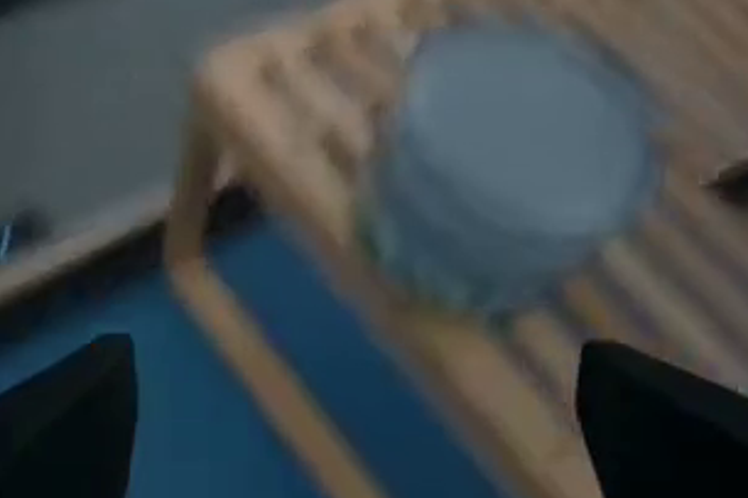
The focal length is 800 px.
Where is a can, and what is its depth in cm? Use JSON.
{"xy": [508, 163], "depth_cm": 23.8}
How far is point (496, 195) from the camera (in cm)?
23.2
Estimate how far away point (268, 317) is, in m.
0.456
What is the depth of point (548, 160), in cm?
24.1
